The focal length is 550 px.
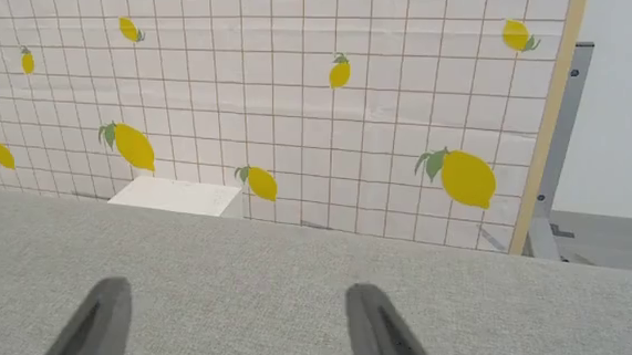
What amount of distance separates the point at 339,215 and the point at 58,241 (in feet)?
2.018

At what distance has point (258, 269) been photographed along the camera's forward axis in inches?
14.34

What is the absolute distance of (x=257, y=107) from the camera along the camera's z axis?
3.007ft

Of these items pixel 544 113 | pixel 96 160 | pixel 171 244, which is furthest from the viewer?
pixel 96 160

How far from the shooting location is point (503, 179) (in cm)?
87.1

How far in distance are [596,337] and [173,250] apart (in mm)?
264

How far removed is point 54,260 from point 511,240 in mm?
720

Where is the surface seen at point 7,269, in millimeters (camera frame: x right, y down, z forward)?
(-216, 63, 350)

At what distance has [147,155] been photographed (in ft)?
3.309

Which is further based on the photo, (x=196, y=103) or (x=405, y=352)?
(x=196, y=103)

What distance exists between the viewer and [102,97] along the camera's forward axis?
979 mm

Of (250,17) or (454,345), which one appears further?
(250,17)

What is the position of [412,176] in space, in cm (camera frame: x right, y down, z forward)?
(14.8, 0.1, 90.4)

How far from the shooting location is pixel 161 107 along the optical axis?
3.147 ft

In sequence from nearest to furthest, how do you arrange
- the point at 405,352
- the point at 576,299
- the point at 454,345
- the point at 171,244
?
1. the point at 405,352
2. the point at 454,345
3. the point at 576,299
4. the point at 171,244

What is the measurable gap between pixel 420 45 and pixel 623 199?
48.4 centimetres

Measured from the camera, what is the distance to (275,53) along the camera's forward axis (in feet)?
2.871

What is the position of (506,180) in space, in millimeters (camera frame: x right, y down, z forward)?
(277, 8, 872)

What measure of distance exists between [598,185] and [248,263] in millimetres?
838

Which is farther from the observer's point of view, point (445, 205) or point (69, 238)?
point (445, 205)

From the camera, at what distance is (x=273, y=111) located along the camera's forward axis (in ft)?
2.998

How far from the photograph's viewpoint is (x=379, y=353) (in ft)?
0.287

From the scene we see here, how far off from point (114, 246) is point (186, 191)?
1.966 ft
